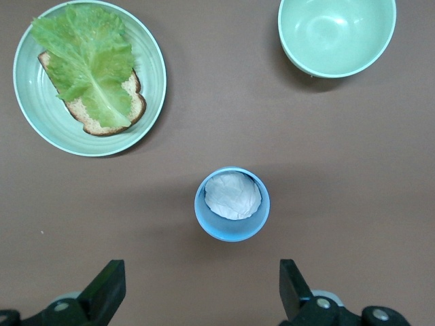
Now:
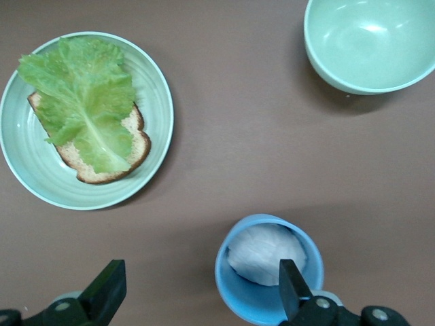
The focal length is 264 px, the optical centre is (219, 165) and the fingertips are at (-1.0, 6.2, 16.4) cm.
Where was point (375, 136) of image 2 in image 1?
[329, 111]
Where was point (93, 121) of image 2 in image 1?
[98, 82]
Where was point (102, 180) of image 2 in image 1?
[105, 133]
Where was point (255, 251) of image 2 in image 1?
[225, 194]
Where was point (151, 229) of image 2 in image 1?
[144, 175]
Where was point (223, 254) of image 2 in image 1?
[201, 194]
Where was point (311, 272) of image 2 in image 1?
[262, 209]
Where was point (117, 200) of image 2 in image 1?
[117, 150]
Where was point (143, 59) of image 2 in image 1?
[141, 30]
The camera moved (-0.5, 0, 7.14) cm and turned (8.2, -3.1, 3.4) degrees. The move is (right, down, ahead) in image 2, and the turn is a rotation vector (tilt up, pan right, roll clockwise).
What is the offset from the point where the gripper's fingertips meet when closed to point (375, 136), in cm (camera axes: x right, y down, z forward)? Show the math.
In image 1: (329, 111)
Lens distortion: small
Without the rotation = (329, 111) rotated by (-8.2, 3.1, -3.4) degrees = (341, 142)
Disparity in x = 341 - 375 = -34 px
Pixels from centre = 341 - 219 = 122 px
Depth = (focal length · move right - pixels from centre · move ahead) / disparity = (264 · (-0.5) - 122 · 7.14) / (-34) = (-132 - 871.08) / (-34) = -1003.08 / (-34) = 29.5 cm
Right of the camera = (x - centre x) · depth / focal length = (375 - 219) · 29.5 / 264 = 17.4 cm
Down from the camera = (y - centre y) · depth / focal length = (136 - 165) · 29.5 / 264 = -3.2 cm
From the fingertips = (right, down, depth) - fingertips = (17.4, -3.2, 29.5) - (-1.0, 6.2, 16.4) = (18.4, -9.4, 13.1) cm
Would closing now pinch that exact spot? no
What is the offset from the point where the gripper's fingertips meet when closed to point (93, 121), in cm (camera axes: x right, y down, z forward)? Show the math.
In image 1: (98, 82)
Lens distortion: small
Without the rotation = (98, 82) rotated by (-8.2, 3.1, -3.4) degrees = (115, 130)
Disparity in x = 115 - 93 = 22 px
Pixels from centre = 115 - 219 = -104 px
Depth = (focal length · move right - pixels from centre · move ahead) / disparity = (264 · (-0.5) - (-104) · 7.14) / 22 = (-132 - (-742.56)) / 22 = 610.56 / 22 = 27.8 cm
Right of the camera = (x - centre x) · depth / focal length = (93 - 219) · 27.8 / 264 = -13.3 cm
Down from the camera = (y - centre y) · depth / focal length = (121 - 165) · 27.8 / 264 = -4.6 cm
From the fingertips = (right, down, depth) - fingertips = (-13.3, -4.6, 27.8) - (-1.0, 6.2, 16.4) = (-12.3, -10.8, 11.4) cm
Would closing now pinch that exact spot? no
